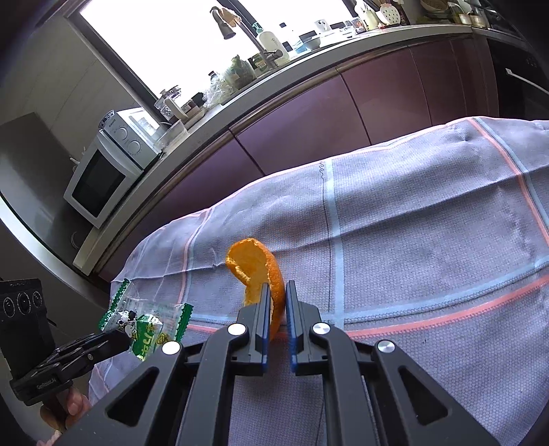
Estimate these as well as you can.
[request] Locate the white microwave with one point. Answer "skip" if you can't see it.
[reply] 103,178
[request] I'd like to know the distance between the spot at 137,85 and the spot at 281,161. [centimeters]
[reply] 98.5
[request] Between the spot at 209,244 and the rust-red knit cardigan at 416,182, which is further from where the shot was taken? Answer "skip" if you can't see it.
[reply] skip
